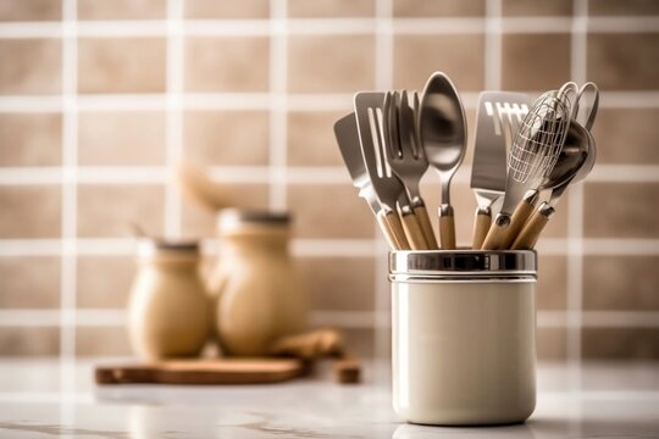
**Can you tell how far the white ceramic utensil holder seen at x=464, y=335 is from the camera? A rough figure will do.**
I'd say 119 cm.

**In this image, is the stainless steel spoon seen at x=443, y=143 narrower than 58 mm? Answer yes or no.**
Yes

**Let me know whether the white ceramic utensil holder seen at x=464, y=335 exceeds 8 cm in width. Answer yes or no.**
Yes

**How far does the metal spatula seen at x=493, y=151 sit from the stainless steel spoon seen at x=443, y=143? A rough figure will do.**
Best guess: 5 cm.

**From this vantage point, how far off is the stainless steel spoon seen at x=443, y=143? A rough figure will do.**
Roughly 127 cm.

